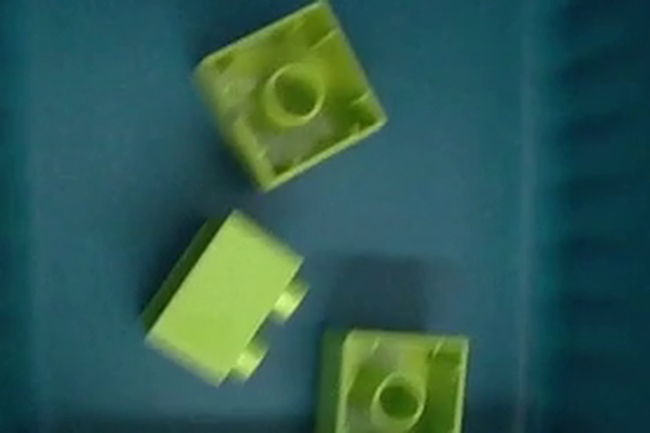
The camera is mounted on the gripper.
If the image were rotated by 180 degrees, would the small lime-green lego near [287, 91] lie to the right or left of the small green lego near [392, 403]? Answer: right
If a robot asked for the rightmost of the small green lego near [392, 403] and the small lime-green lego near [287, 91] picked the small green lego near [392, 403], did it make a mistake? Answer: no
